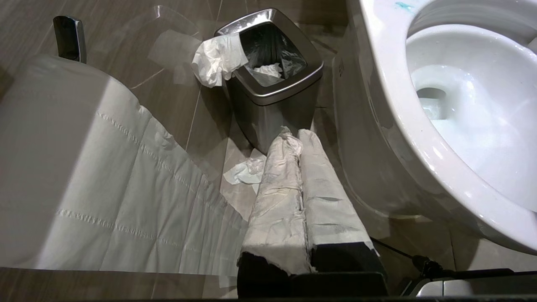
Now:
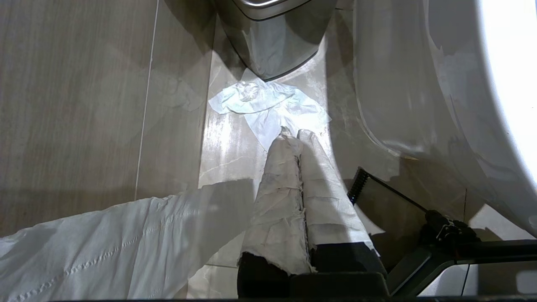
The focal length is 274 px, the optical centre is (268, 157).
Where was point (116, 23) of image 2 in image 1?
[176, 104]
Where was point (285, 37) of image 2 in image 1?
[282, 120]
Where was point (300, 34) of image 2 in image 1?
[292, 118]
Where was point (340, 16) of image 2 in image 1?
[324, 112]
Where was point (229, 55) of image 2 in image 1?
[241, 141]
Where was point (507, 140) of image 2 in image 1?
[411, 150]
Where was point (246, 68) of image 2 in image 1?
[254, 149]
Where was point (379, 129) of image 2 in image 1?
[364, 193]
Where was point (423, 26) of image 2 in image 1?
[366, 102]
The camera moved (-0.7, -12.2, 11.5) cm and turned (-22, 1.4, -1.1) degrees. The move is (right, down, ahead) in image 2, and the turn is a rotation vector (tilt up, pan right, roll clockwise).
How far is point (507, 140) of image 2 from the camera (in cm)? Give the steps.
Match in image 1: (411, 150)
Lens distortion: small
Corrected for the turn = (411, 150) rotated by (22, -1.4, 1.1) degrees = (416, 42)
Disparity in y = 42 - 140 = -98 px
Pixels from centre = 42 - 157 = -115 px
Depth = (focal length * move down - pixels from centre * move ahead) / disparity = (274 * (-12.2) - (-115) * 11.5) / (-98) = (-3342.8 - (-1322.5)) / (-98) = -2020.3 / (-98) = 20.6 cm
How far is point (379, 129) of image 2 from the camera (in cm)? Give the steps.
Match in image 1: (364, 193)
Lens distortion: small
Corrected for the turn = (364, 193) rotated by (22, -1.4, 1.1) degrees = (359, 88)
Disparity in y = 88 - 129 = -41 px
Pixels from centre = 88 - 157 = -69 px
Depth = (focal length * move down - pixels from centre * move ahead) / disparity = (274 * (-12.2) - (-69) * 11.5) / (-41) = (-3342.8 - (-793.5)) / (-41) = -2549.3 / (-41) = 62.2 cm
